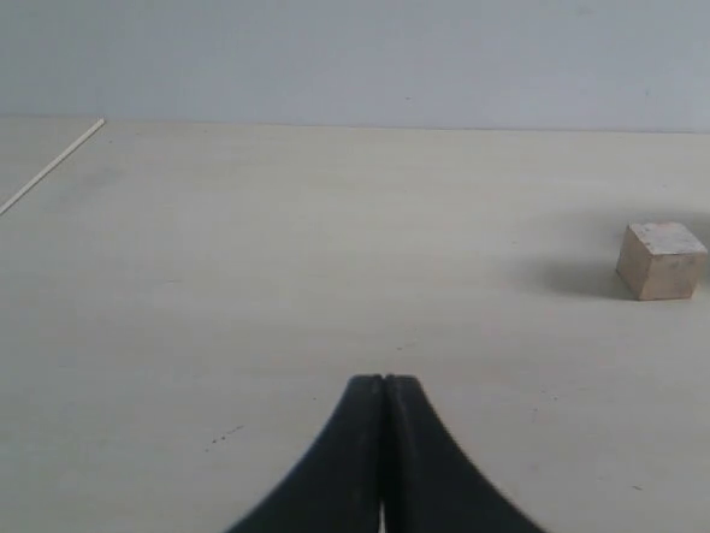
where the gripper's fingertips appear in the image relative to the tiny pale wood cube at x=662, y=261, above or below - Below.
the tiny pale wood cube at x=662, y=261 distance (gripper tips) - 33.8 cm.
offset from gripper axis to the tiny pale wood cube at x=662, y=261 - 18.6 cm right / 6.8 cm down.
